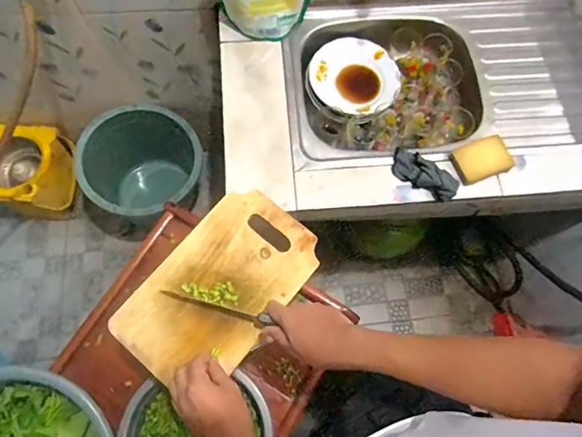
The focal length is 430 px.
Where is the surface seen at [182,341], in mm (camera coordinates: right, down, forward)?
(-152, 172, 597)

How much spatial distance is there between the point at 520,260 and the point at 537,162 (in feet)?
1.355

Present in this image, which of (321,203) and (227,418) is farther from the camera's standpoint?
(321,203)

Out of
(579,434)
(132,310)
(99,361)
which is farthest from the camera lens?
(99,361)

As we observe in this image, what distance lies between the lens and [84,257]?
4.803 ft

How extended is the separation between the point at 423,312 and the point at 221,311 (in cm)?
98.7

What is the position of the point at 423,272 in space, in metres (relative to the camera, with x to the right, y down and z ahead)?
(0.440, 0.181, 1.421)

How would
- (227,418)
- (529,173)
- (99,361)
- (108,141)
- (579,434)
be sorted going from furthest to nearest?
(108,141), (529,173), (99,361), (227,418), (579,434)

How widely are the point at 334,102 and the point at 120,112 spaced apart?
69.0 cm

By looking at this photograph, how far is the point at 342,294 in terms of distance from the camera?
56.69 inches

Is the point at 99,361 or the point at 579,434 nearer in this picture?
the point at 579,434

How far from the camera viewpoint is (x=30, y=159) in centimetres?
141.1

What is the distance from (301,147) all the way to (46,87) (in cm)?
82.0

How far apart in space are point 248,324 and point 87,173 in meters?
1.048

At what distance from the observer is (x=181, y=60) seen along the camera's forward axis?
3.643ft

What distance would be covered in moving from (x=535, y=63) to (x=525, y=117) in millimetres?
119

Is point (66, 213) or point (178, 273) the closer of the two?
point (178, 273)

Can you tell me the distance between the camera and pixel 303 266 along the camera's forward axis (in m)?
0.638

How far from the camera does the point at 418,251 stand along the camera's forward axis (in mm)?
1424

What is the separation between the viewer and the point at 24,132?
1.279 metres

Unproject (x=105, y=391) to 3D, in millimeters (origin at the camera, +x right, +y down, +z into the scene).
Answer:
(-333, 311, 767)

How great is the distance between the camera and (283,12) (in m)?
0.871

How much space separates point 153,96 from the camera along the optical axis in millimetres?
1257
